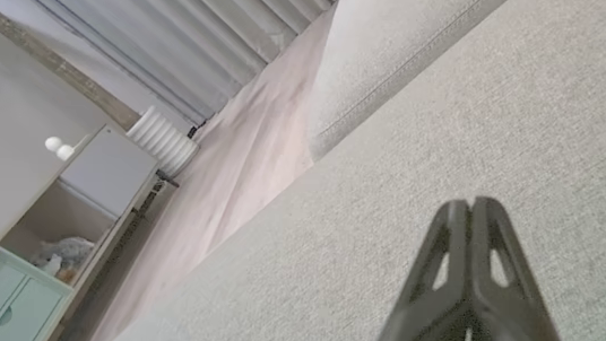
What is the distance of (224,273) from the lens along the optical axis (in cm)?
45.8

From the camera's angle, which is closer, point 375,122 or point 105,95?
point 375,122

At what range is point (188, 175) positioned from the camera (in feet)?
10.794

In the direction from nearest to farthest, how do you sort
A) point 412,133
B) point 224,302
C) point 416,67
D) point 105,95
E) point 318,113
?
point 412,133, point 224,302, point 416,67, point 318,113, point 105,95

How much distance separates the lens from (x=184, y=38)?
13.330 ft

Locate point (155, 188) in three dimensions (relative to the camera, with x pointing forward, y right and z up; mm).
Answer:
(3578, -816, -102)

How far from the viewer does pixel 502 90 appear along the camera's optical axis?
0.285m

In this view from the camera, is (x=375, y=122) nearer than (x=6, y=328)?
Yes

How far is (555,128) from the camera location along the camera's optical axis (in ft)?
0.743

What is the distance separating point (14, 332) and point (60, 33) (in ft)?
7.730

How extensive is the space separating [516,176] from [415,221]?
60mm

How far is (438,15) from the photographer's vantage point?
0.622 metres

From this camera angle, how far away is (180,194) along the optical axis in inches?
122.97

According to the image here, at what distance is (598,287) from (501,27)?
0.243 m

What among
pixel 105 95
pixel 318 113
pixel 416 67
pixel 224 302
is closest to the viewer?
pixel 224 302

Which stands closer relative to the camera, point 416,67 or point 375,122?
point 375,122

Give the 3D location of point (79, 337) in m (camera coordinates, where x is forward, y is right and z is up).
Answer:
(2.654, -0.902, -0.700)

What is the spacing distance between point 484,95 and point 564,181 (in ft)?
0.353

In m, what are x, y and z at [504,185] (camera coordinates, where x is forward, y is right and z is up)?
(0.230, 0.086, -0.007)

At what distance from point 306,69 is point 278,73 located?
529 millimetres

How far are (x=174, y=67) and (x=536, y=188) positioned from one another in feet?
13.574

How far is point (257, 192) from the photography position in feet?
6.776

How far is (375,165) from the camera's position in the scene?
356mm
